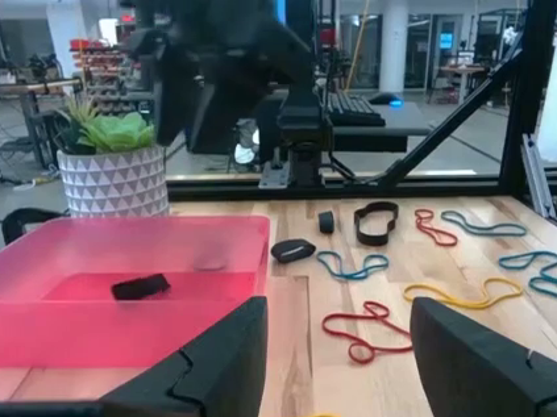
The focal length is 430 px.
Prompt: How far forward, along the gripper's axis, is the pink bin at x=30, y=313 from the tips of the jaws, in meters? Digits only.
Response: 0.184

Prompt: right of the claw: the pink bin at x=30, y=313? Yes or no?
Response: No.

